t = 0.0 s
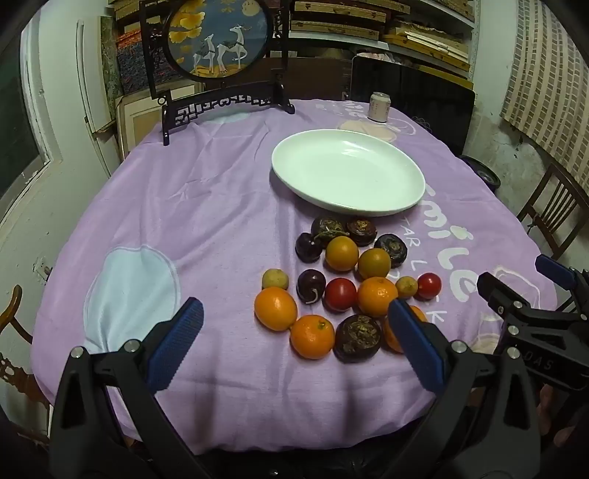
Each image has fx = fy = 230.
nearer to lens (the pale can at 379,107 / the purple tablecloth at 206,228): The purple tablecloth.
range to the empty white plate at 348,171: 37.2 centimeters.
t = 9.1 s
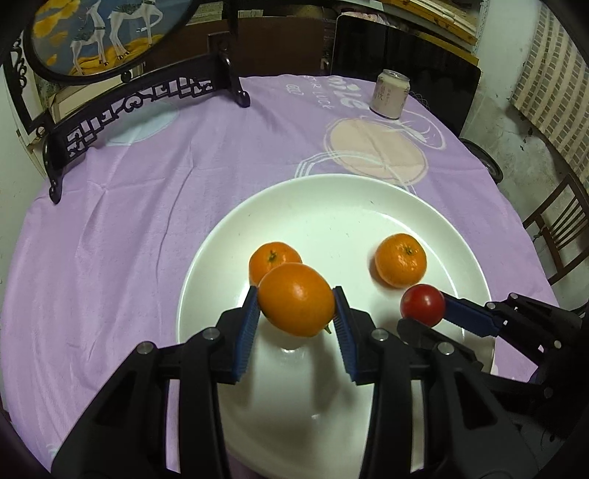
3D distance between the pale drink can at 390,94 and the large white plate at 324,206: 29.8 centimeters.
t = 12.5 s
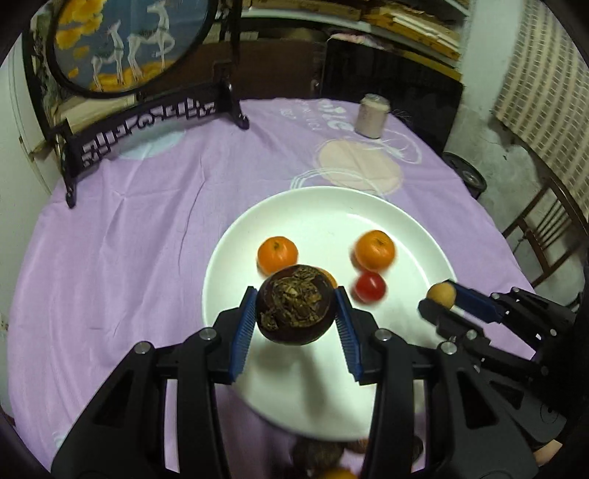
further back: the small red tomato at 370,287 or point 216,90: Point 216,90.
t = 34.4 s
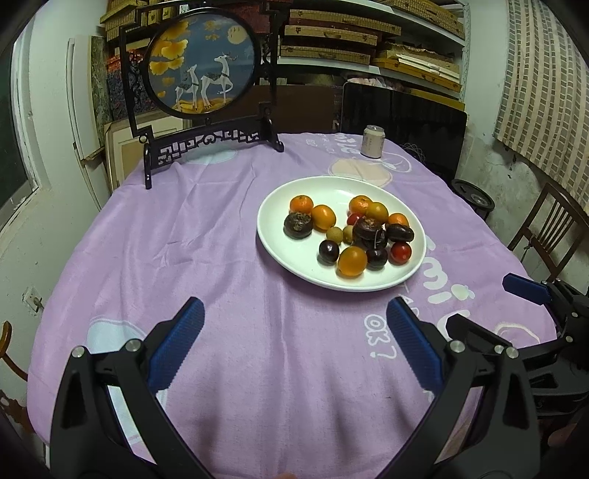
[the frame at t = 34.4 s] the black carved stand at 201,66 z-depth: 40.2 centimeters.
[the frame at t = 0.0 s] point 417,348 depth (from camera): 7.2 centimeters.
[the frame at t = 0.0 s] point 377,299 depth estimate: 18.6 centimeters.
